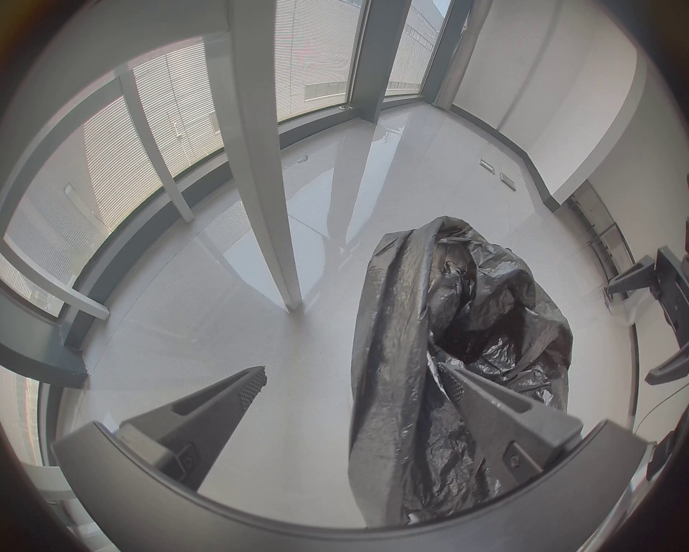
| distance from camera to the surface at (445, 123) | 1.136 m |
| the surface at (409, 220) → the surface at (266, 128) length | 0.481 m |
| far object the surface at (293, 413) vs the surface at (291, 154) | The surface at (291, 154) |
